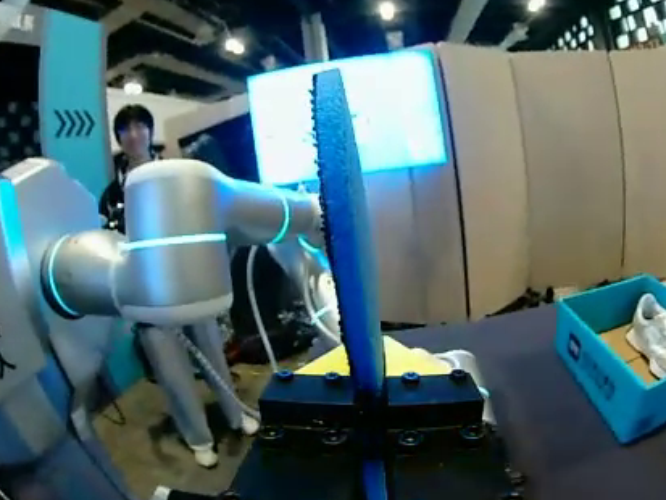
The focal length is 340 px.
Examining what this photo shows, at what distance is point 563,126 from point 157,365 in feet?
9.057

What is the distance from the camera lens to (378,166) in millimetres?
1796

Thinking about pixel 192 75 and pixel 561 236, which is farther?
pixel 192 75

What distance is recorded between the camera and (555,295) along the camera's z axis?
2206mm

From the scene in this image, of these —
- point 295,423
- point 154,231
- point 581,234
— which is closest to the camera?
point 295,423

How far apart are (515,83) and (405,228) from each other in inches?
50.30

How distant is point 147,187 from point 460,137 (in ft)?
5.908

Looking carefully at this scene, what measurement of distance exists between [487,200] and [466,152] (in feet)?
1.129

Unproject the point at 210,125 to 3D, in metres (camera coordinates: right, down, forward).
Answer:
(-0.946, -0.910, 2.320)

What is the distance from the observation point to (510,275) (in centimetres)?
212.9

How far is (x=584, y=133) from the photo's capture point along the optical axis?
70.13 inches

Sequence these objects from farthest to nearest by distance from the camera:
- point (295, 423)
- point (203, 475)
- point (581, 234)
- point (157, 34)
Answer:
point (157, 34) → point (581, 234) → point (203, 475) → point (295, 423)

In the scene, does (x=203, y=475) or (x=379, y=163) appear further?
(x=379, y=163)

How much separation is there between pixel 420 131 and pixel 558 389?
1492 mm

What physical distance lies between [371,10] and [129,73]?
3.720 m

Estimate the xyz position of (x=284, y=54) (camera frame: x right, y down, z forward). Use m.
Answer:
(-0.830, -3.000, 4.610)

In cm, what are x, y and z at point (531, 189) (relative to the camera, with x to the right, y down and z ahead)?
(137.5, -40.1, 204.7)

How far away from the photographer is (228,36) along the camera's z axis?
416.8 cm

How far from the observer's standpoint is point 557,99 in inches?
70.24

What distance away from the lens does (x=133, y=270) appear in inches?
12.78

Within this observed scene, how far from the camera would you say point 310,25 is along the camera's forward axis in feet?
13.304

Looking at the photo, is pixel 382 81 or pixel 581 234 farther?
pixel 581 234

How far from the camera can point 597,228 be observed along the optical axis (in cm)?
194.0
